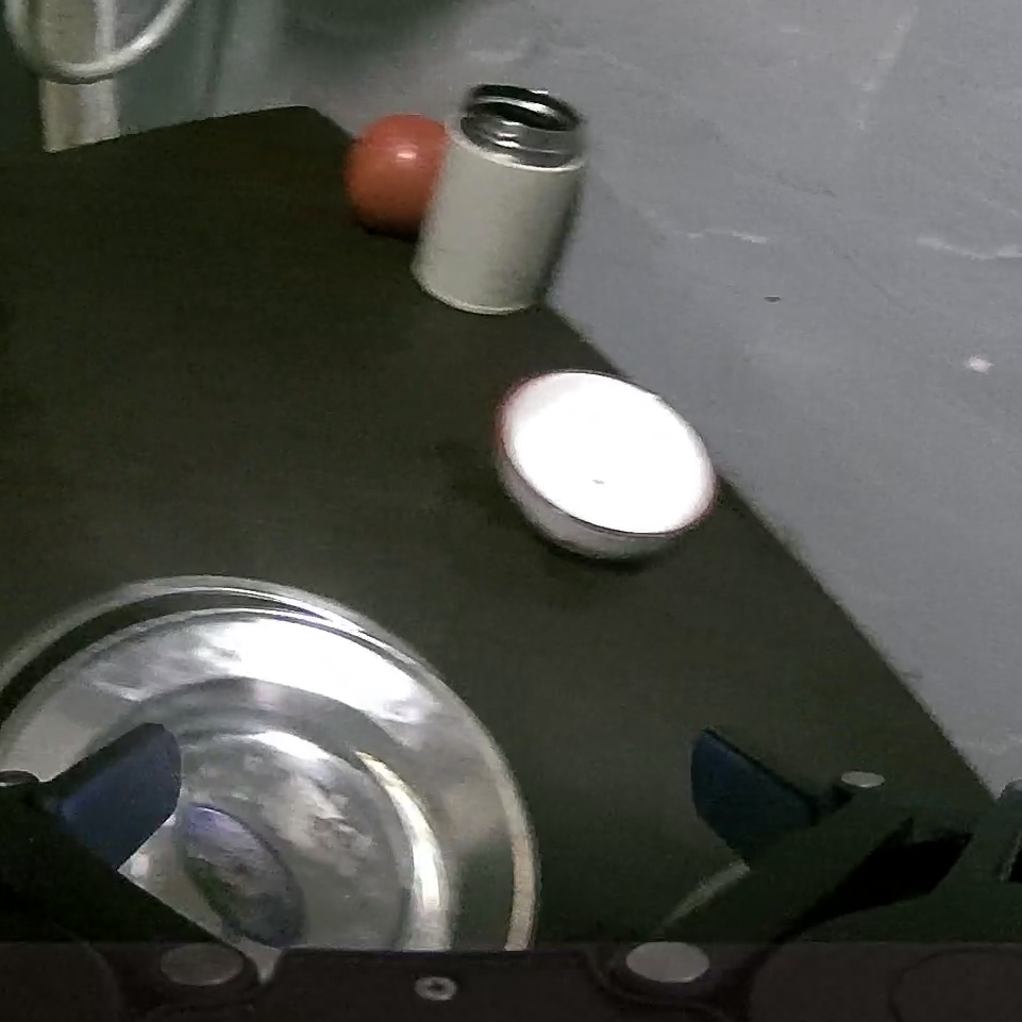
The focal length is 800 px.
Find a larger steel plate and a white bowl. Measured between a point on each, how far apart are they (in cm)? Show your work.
Larger steel plate: pixel (237, 769), depth ≈ 23.8 cm
White bowl: pixel (604, 463), depth ≈ 33.9 cm
Gap in the image plane ≈ 17.1 cm
Depth gap = 33.9 − 23.8 = 10.1 cm
Straight-line distance = √(gap in the image plane² + depth gap²) = √(17.1² + 10.1²) = 19.9 cm
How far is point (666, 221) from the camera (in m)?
0.342
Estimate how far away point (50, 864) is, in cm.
7.5
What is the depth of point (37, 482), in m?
0.286
